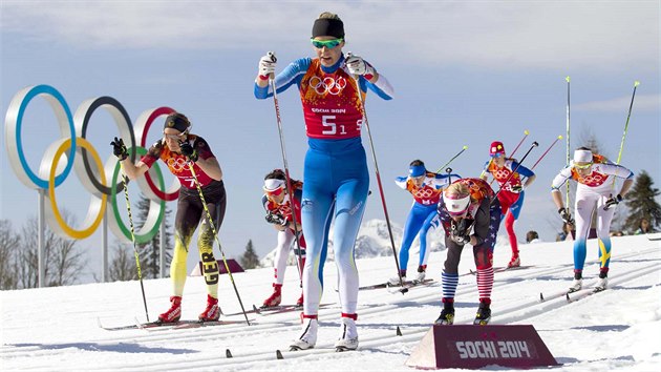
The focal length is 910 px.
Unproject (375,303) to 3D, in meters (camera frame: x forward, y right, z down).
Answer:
(12.27, 0.60, 1.59)

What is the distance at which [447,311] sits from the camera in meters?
9.11

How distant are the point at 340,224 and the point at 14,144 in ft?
59.6

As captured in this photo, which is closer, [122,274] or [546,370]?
[546,370]

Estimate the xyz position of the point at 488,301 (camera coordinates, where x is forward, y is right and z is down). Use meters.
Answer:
(9.23, 1.61, 1.17)

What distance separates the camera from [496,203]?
9.54m

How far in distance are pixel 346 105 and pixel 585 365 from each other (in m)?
2.77

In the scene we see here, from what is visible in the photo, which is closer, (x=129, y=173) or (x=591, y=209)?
(x=129, y=173)

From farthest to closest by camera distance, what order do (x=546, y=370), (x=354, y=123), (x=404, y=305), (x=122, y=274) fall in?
1. (x=122, y=274)
2. (x=404, y=305)
3. (x=354, y=123)
4. (x=546, y=370)

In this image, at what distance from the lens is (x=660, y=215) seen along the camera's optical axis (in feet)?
188

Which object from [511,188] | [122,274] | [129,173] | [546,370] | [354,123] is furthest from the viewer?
[122,274]

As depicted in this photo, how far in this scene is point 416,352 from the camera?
654 cm

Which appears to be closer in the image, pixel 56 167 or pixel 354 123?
pixel 354 123

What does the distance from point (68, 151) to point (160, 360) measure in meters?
20.3

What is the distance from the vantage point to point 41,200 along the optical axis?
24.7m

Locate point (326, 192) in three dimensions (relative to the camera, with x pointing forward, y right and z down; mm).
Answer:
(7422, -30, 56)

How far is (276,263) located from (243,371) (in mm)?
5587

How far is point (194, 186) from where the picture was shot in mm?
9883

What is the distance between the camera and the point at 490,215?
30.3 ft

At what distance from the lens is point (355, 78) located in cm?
742

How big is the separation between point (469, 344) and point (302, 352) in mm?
1386

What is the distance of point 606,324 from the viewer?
966 centimetres

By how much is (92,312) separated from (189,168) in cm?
385
